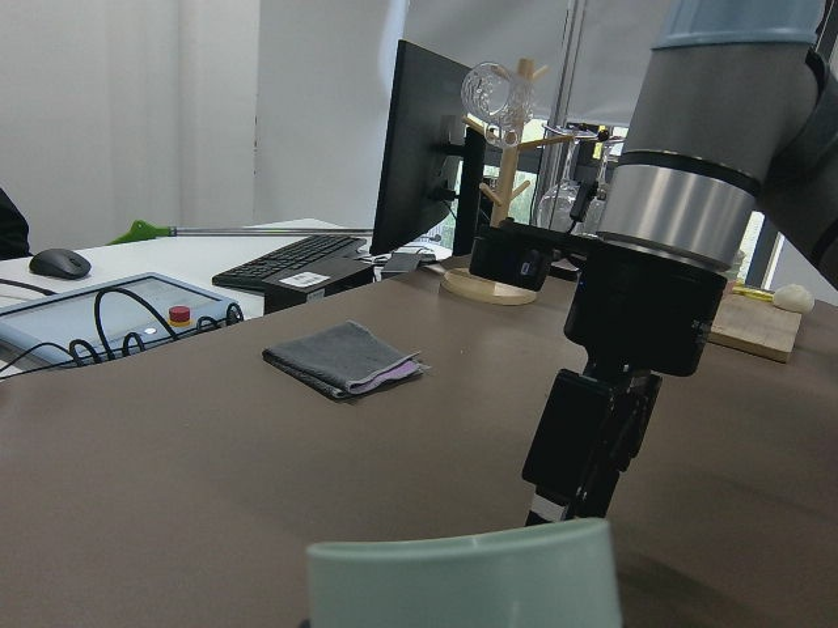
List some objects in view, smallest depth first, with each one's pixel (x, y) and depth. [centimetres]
gray cloth: [345, 360], 61.5 cm
clear glass mug: [503, 100], 82.0 cm
wooden cutting board: [757, 327], 88.1 cm
white round object: [795, 297], 97.7 cm
black box: [321, 279], 101.7 cm
black computer mouse: [64, 263], 106.7 cm
black computer monitor: [430, 161], 107.3 cm
black keyboard: [252, 275], 112.0 cm
green plastic tool: [139, 230], 136.3 cm

